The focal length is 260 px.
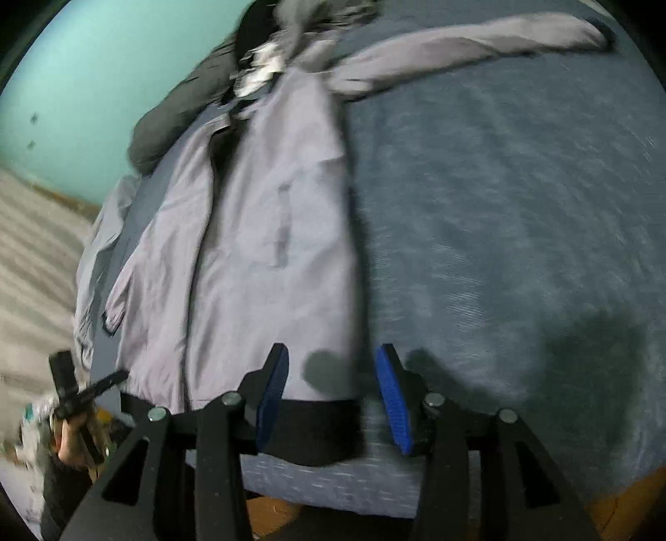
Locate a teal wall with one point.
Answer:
(83, 62)

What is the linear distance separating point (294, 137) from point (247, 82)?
1.817ft

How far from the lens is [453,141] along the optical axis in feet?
0.544

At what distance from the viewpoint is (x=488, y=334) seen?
117 mm

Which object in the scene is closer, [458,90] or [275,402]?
[275,402]

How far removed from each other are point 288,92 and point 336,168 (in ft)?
0.608

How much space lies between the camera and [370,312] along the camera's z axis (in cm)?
16.3

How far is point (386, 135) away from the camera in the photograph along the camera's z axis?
210 mm

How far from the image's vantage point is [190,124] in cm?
80.8

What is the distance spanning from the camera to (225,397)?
0.249ft

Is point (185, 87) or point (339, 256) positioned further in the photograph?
point (185, 87)

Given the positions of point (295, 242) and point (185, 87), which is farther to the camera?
point (185, 87)

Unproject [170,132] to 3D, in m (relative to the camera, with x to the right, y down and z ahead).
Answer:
(-0.708, -0.664, 0.808)

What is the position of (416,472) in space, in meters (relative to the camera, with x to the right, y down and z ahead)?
(0.049, 0.109, 0.111)

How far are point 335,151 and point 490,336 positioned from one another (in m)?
0.198

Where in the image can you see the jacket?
(271, 249)

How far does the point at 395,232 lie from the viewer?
0.172m

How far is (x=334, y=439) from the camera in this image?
13.7 cm

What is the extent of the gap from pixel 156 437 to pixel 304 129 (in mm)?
297
